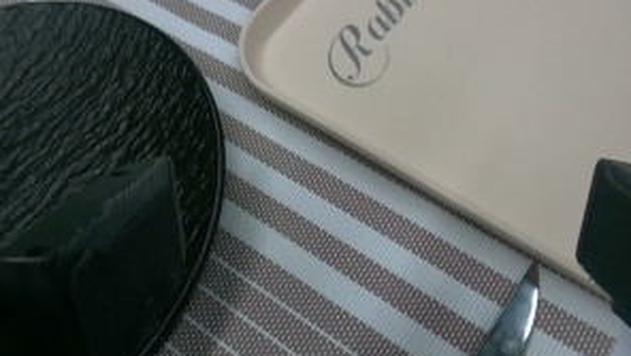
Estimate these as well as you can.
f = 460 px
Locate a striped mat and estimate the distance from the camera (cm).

(346, 295), 18.3 cm

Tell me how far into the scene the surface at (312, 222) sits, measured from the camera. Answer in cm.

19.8

